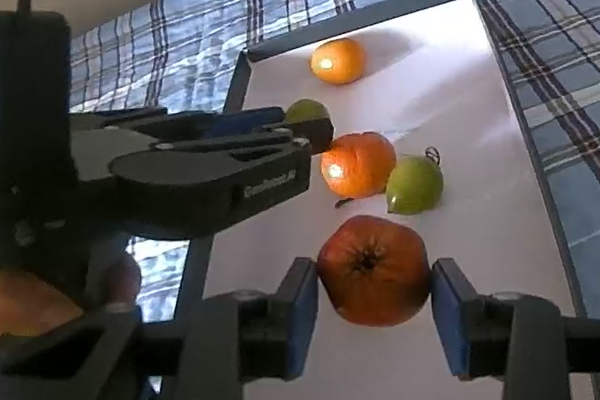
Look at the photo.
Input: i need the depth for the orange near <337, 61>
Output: approx. 38.9 cm
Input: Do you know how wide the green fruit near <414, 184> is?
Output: approx. 2.9 cm
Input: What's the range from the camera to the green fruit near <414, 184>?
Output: approx. 28.2 cm
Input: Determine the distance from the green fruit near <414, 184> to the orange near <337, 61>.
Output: approx. 13.7 cm
